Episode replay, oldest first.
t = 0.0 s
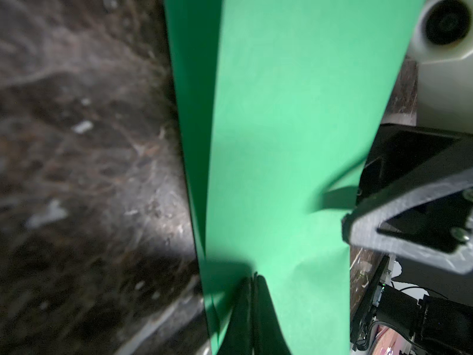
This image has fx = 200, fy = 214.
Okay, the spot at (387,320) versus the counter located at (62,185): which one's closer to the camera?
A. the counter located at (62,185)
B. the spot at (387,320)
A
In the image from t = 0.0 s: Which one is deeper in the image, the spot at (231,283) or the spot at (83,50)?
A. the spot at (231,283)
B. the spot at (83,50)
A
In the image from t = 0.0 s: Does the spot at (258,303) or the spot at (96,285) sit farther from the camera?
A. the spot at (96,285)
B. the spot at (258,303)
B
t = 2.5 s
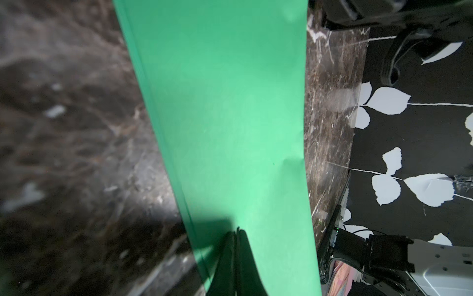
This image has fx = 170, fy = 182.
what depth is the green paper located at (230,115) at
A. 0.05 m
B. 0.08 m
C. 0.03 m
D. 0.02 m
B
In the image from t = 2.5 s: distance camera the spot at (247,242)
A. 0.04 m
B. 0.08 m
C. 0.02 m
B
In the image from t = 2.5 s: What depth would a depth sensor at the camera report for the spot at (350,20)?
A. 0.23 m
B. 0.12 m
B
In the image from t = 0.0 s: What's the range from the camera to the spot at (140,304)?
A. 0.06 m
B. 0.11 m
A
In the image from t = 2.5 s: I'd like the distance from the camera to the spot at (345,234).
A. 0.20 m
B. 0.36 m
B
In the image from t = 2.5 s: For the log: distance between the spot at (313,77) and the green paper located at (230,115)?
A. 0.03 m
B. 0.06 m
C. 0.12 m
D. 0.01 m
C
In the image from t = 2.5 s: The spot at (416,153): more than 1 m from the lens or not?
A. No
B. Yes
A
